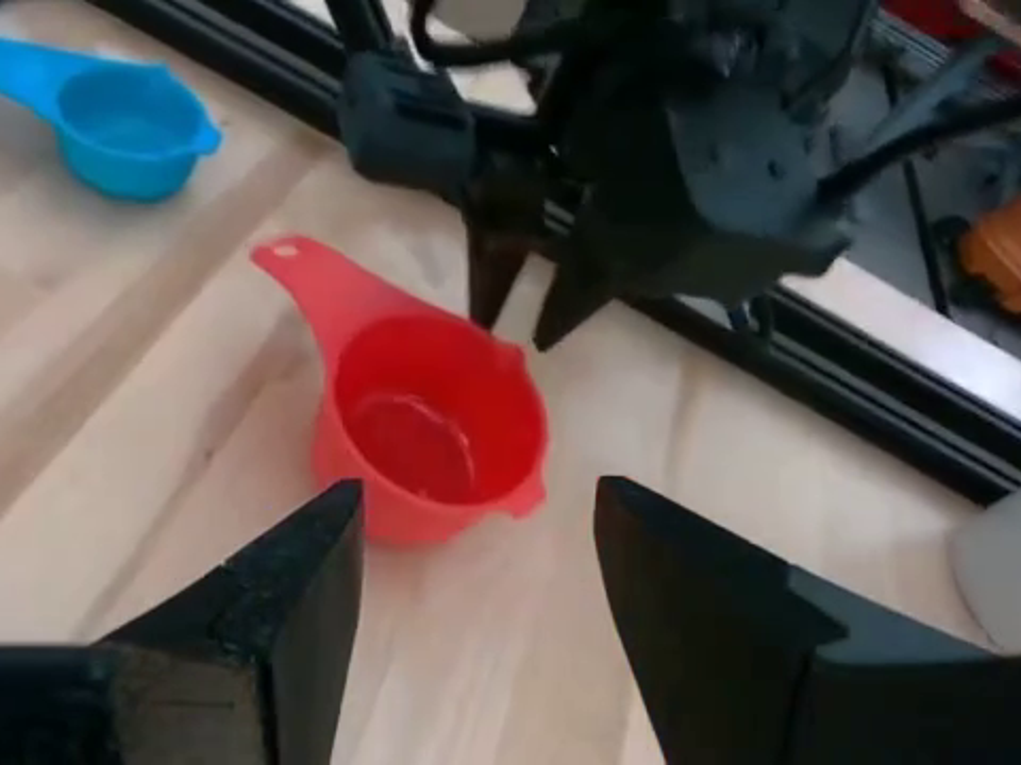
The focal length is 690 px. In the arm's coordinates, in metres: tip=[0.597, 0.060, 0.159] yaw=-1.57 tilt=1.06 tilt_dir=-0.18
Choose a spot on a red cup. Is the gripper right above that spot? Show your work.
Red cup: at (430, 432)
Spot straight below the gripper: (295, 723)
Error right in the image ~ 0.043 m
Error up in the image ~ 0.116 m
Image right, in the arm's axes = (cos(yaw), sin(yaw)) = (cos(-1.57), sin(-1.57)) = (0.001, -1.000)
Image up, in the arm's axes = (-sin(yaw), cos(yaw)) = (1.000, 0.001)
Move = error right * image right + error up * image up = 0.043 * (0.001, -1.000) + 0.116 * (1.000, 0.001) = (0.116, -0.043) m
Goal = tip + move = (0.597, 0.060) + (0.116, -0.043) = (0.713, 0.017) m
Distance to move = sqrt(0.116**2 + (-0.043)**2) = 0.124 m
Lined up (within 0.02 m)? 0.124 >= 0.02, so no
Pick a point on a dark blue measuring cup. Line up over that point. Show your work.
Dark blue measuring cup: at (132, 124)
Spot straight below the gripper: (295, 723)
Error right in the image ~ -0.113 m
Error up in the image ~ 0.248 m
Image right, in the arm's axes = (cos(yaw), sin(yaw)) = (cos(-1.57), sin(-1.57)) = (0.001, -1.000)
Image up, in the arm's axes = (-sin(yaw), cos(yaw)) = (1.000, 0.001)
Move = error right * image right + error up * image up = -0.113 * (0.001, -1.000) + 0.248 * (1.000, 0.001) = (0.248, 0.113) m
Goal = tip + move = (0.597, 0.060) + (0.248, 0.113) = (0.845, 0.173) m
Distance to move = sqrt(0.248**2 + 0.113**2) = 0.273 m
Already lined up (within 0.02 m)? 0.273 >= 0.02, so no
